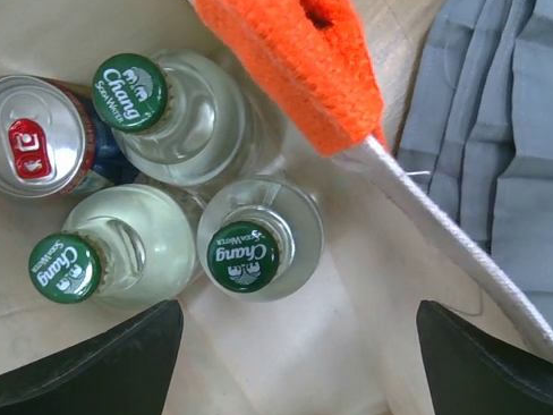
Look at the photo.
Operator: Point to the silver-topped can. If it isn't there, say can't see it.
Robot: (25, 136)
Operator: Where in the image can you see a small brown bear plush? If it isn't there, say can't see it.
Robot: can't see it
